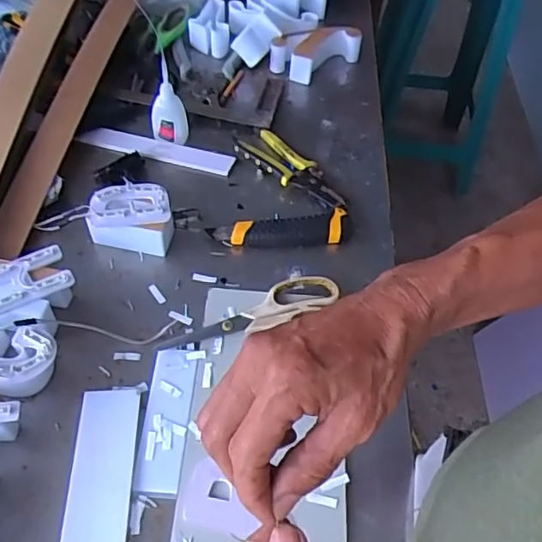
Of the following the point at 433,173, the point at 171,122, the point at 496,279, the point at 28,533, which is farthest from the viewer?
the point at 433,173

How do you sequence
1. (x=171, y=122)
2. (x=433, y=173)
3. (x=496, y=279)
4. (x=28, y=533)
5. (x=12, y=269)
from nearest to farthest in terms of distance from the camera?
1. (x=496, y=279)
2. (x=28, y=533)
3. (x=12, y=269)
4. (x=171, y=122)
5. (x=433, y=173)

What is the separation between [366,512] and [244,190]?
1.263 feet

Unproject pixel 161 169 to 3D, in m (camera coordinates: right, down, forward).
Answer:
(-0.136, -0.126, 0.695)

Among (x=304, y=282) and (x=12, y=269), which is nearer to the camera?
(x=12, y=269)

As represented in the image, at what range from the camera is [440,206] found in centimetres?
167.4

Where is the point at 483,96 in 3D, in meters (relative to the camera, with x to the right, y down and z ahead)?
(0.631, -0.519, 1.662)

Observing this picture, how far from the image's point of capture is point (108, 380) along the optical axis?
0.521 m

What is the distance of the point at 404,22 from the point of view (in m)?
1.475

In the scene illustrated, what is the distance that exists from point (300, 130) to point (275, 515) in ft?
1.808

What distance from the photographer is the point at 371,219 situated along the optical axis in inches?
25.86

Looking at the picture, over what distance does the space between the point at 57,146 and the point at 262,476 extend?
55.6cm

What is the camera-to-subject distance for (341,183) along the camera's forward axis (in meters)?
0.693

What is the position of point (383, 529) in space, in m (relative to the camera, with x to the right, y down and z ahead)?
(0.092, 0.211, 0.457)

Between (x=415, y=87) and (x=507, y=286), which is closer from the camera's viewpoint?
(x=507, y=286)

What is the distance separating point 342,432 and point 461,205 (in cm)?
154.0

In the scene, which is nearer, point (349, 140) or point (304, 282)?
point (304, 282)

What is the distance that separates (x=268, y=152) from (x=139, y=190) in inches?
7.31

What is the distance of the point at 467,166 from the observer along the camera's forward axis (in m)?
1.668

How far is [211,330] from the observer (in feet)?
1.799

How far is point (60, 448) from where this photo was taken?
488mm

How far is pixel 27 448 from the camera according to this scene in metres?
0.486

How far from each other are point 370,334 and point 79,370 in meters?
0.343
